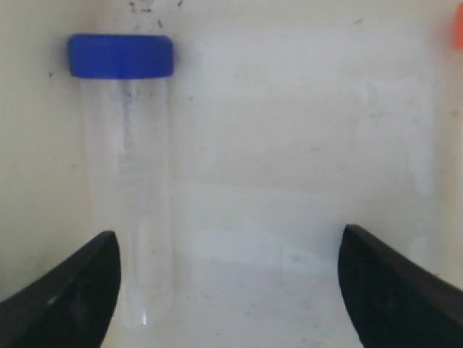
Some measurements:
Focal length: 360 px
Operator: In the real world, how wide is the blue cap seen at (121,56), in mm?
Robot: Around 13 millimetres.
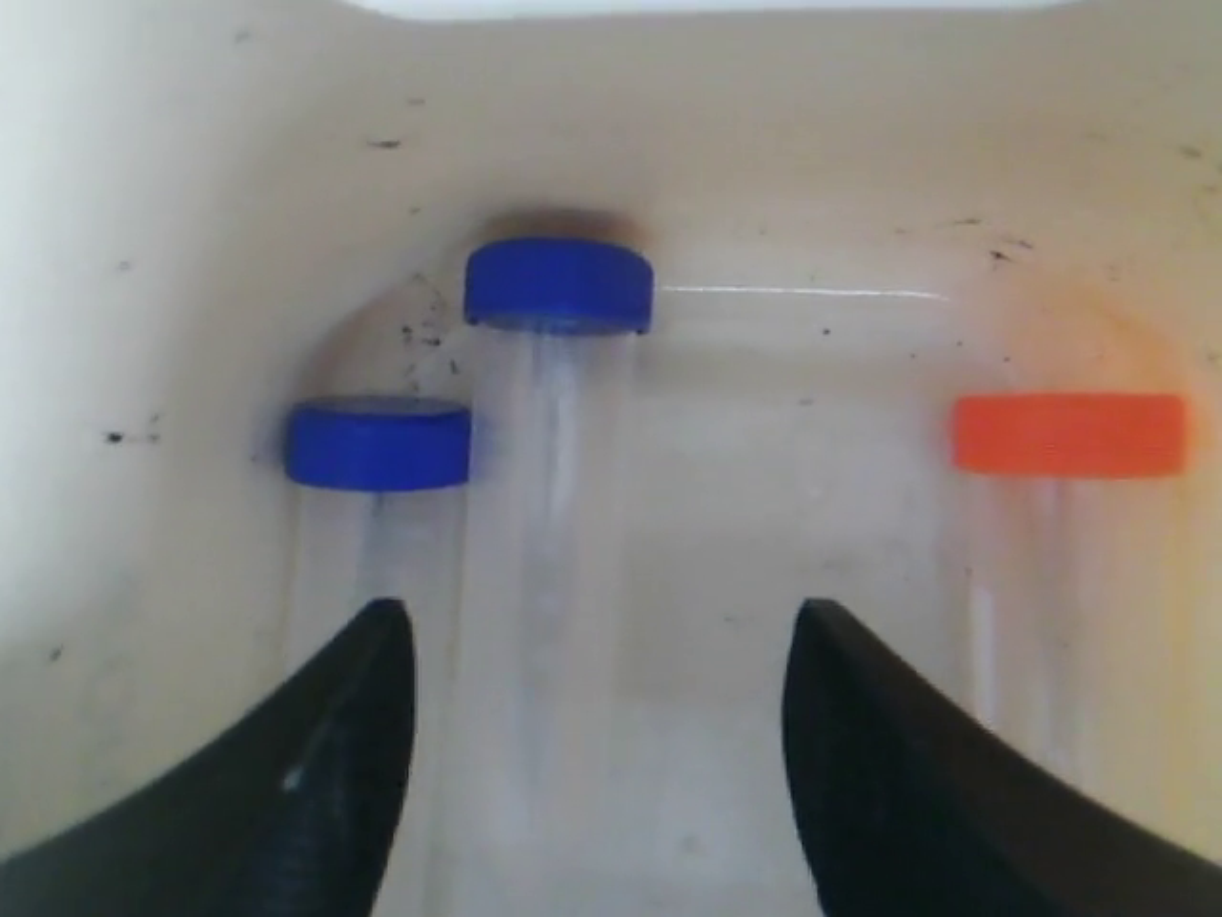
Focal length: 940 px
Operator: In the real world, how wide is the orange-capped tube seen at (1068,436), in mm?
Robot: Around 15 millimetres.
